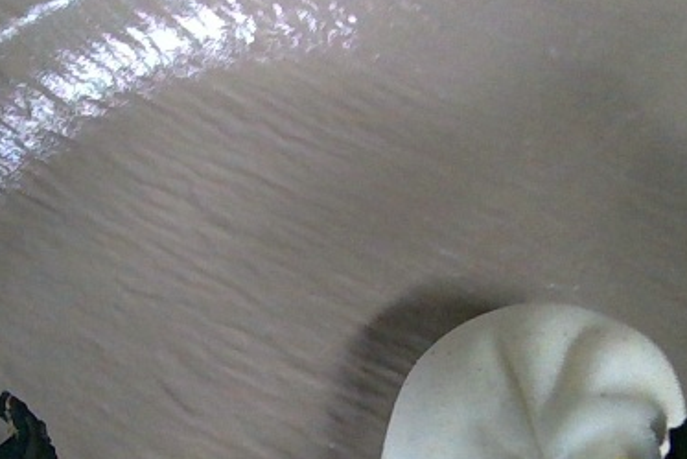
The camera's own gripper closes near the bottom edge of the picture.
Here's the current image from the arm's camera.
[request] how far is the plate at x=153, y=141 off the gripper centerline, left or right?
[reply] 3.3 centimeters left.
